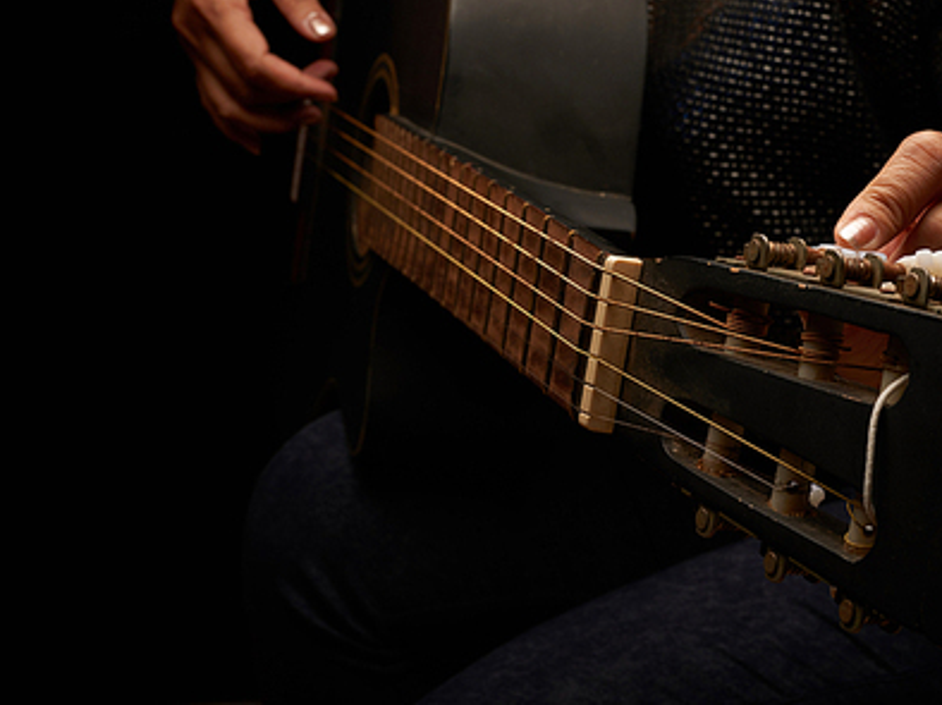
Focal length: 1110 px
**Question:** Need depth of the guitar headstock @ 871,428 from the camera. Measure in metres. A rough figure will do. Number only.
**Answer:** 0.27

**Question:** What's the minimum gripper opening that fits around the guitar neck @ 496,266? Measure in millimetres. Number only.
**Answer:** 52

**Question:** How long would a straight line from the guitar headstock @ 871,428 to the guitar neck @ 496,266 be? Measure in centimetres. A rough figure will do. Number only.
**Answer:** 19

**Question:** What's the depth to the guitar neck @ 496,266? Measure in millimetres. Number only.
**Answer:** 421

